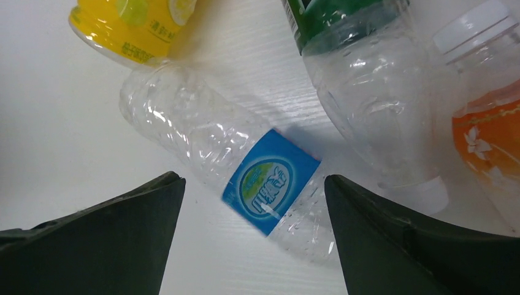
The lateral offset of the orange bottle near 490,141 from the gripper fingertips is 10.9cm to the right.
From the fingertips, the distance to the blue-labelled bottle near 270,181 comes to 1.0cm.
